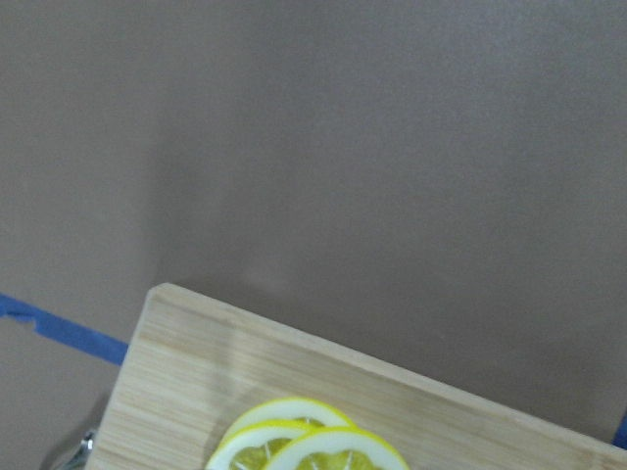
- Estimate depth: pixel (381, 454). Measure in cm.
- 15.3 centimetres
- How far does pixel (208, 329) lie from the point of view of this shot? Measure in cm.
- 17.5 centimetres
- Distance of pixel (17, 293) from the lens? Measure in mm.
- 190 millimetres
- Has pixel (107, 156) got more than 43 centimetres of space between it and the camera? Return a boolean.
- False
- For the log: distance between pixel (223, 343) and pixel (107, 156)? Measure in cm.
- 9.1 centimetres
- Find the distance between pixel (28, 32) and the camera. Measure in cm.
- 18.7 centimetres
